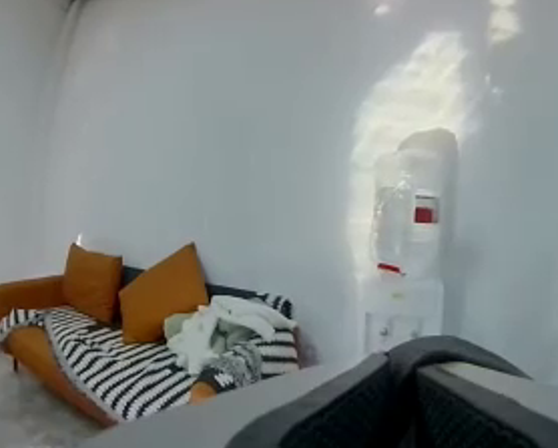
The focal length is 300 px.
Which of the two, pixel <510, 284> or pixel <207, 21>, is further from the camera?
pixel <207, 21>

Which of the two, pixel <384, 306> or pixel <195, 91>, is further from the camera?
pixel <195, 91>

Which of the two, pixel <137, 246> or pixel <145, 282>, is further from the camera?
pixel <137, 246>

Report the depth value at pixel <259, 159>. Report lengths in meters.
1.52 metres

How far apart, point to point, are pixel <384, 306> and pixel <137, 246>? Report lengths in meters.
1.50 metres

